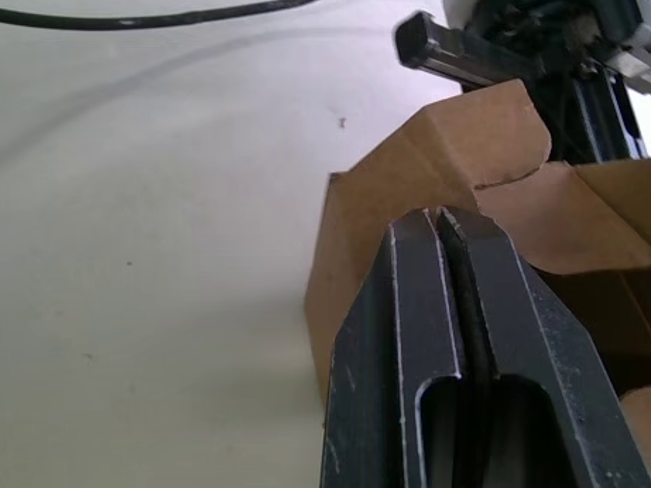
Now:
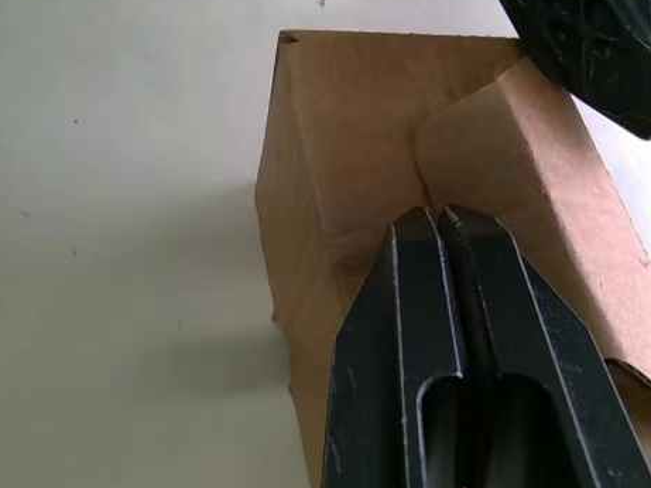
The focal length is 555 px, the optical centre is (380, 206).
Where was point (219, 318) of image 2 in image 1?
[267, 445]
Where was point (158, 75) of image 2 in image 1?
[201, 215]
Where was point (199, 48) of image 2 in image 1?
[236, 185]
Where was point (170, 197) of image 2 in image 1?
[216, 330]
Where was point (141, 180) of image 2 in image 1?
[191, 316]
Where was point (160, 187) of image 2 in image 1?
[207, 321]
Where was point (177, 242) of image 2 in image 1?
[225, 373]
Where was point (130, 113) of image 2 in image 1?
[178, 253]
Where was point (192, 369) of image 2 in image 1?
out of view
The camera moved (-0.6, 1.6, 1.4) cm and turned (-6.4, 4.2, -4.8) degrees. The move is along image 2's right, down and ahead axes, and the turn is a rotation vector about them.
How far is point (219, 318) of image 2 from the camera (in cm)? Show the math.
In image 1: (267, 445)
Lens distortion: small
With the camera's turn undone = (267, 445) rotated by (6.4, -4.2, 4.8) degrees = (213, 367)
Shift in y = 367 − 318 = 49 px
Pixels from centre = 367 − 206 = 161 px
Depth = (focal length × move down − pixels from centre × move ahead) / shift = (555 × 1.6 − 161 × 1.4) / 49 = (888 − 225.4) / 49 = 662.6 / 49 = 13.5 cm
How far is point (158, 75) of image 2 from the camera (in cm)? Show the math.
In image 1: (201, 215)
Lens distortion: small
With the camera's turn undone = (201, 215) rotated by (6.4, -4.2, 4.8) degrees = (156, 135)
Shift in y = 135 − 75 = 60 px
Pixels from centre = 135 − 206 = -71 px
Depth = (focal length × move down − pixels from centre × move ahead) / shift = (555 × 1.6 − (-71) × 1.4) / 60 = (888 − (-99.4)) / 60 = 987.4 / 60 = 16.5 cm
